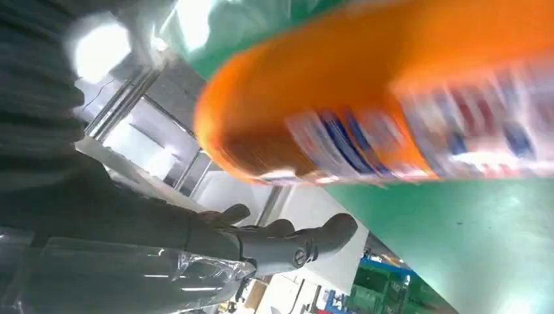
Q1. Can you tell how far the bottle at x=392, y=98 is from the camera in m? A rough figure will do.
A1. Around 0.09 meters.

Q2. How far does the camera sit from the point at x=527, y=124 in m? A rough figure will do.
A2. 0.07 meters from the camera.

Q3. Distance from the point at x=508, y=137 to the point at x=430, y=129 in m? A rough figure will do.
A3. Around 0.02 meters, point to point.

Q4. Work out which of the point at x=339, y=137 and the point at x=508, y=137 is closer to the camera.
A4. The point at x=508, y=137 is closer.

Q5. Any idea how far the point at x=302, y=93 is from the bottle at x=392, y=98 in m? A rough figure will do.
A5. Just about 0.04 meters.

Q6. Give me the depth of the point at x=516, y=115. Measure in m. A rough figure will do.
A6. About 0.07 meters from the camera.

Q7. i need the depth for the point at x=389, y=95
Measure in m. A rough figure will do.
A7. It's about 0.09 meters away.

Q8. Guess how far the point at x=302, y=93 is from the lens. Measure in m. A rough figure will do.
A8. Close to 0.11 meters.

